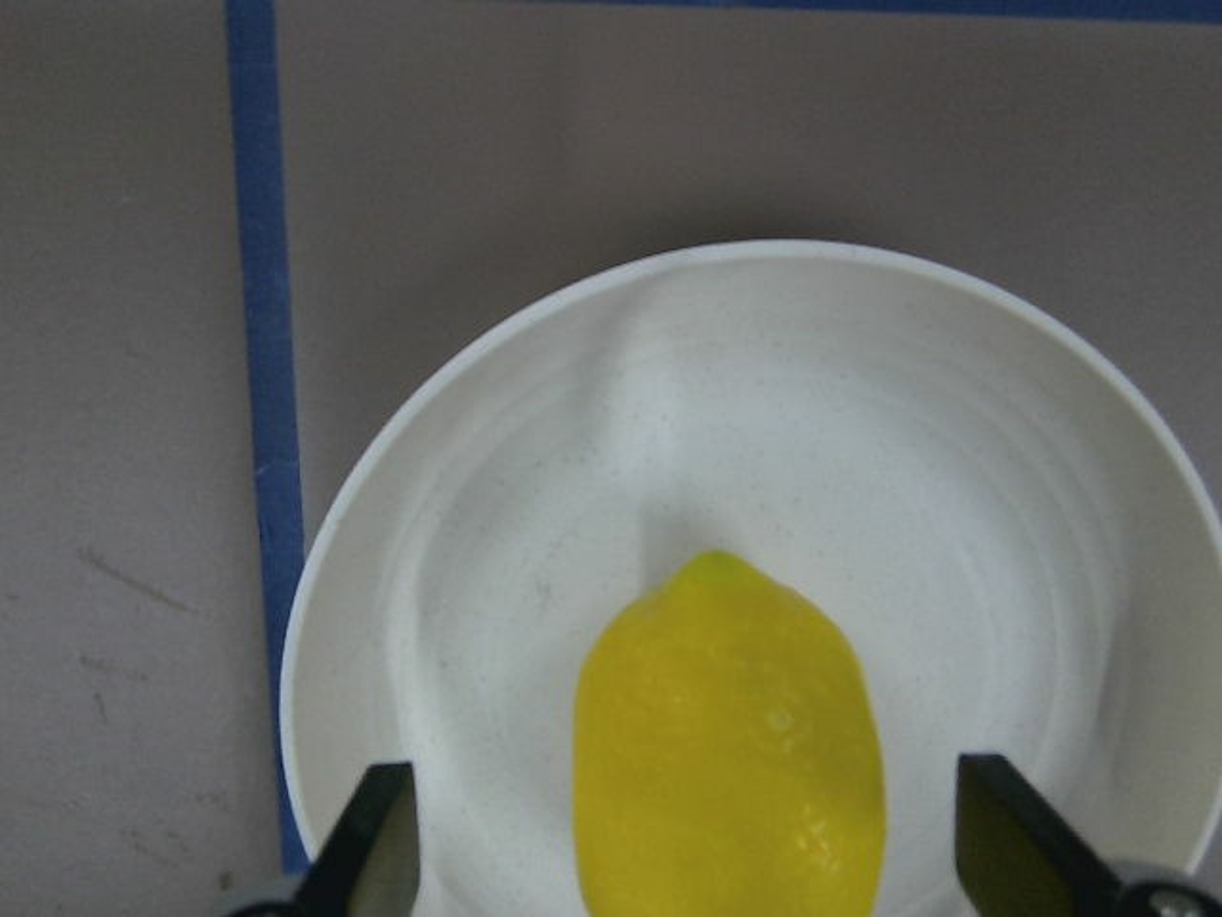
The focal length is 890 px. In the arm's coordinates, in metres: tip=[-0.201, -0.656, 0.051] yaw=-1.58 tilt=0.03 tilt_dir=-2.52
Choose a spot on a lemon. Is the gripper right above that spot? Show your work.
Lemon: pixel (728, 759)
Going straight down, the gripper lands at: (680, 778)
Gap right in the picture ≈ 0.008 m
Gap up in the picture ≈ 0.010 m
Picture right, in the arm's axes = (cos(yaw), sin(yaw)) = (cos(-1.58), sin(-1.58)) = (-0.009, -1.000)
Picture up, in the arm's axes = (-sin(yaw), cos(yaw)) = (1.000, -0.009)
Move = gap right × picture right + gap up × picture up = 0.008 × (-0.009, -1.000) + 0.010 × (1.000, -0.009) = (0.010, -0.008) m
New position = tip + move = (-0.201, -0.656) + (0.010, -0.008) = (-0.191, -0.664) m
Length of the move = √(0.010² + (-0.008)²) = 0.013 m
Lined up (within 0.02 m)? 0.013 < 0.02, so yes
